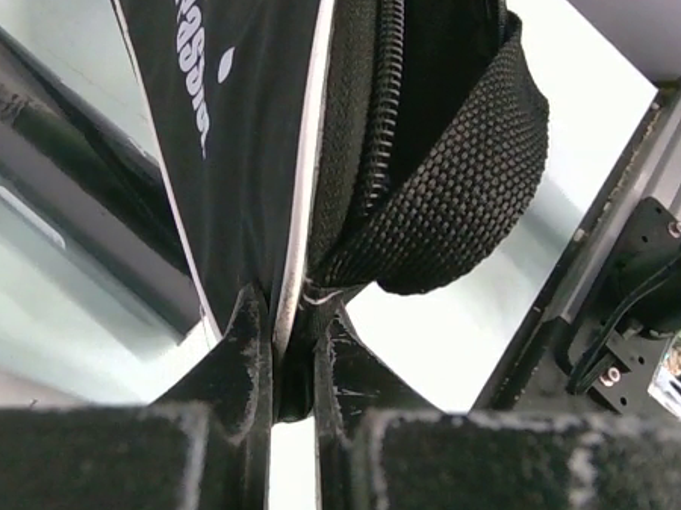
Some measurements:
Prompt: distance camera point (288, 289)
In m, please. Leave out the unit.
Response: 0.111

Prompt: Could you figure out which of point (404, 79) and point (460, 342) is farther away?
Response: point (460, 342)

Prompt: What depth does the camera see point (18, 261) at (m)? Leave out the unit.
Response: 0.304

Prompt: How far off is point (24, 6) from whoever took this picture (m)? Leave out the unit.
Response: 0.347

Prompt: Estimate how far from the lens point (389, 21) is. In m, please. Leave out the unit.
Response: 0.129

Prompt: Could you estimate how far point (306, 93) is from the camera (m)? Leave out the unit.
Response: 0.121

